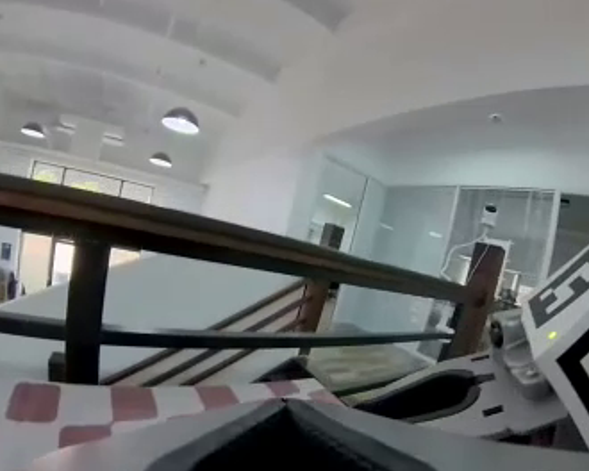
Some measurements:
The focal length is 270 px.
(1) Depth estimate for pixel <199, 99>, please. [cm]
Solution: Approximately 533.3 cm.
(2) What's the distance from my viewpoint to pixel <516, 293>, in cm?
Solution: That's 268.6 cm.
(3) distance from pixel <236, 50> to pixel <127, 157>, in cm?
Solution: Approximately 424.2 cm.
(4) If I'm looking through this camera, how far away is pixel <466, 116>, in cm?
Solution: 181.6 cm, roughly.
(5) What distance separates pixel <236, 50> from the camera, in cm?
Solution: 406.2 cm, roughly.
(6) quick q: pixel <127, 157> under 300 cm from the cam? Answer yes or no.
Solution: No
